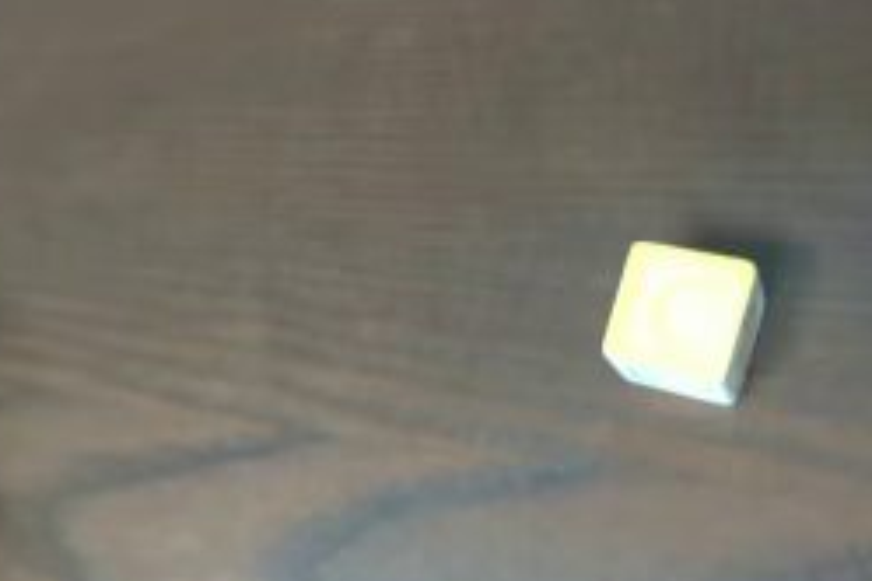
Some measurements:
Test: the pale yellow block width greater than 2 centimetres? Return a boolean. True
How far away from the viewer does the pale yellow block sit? 26.2 centimetres
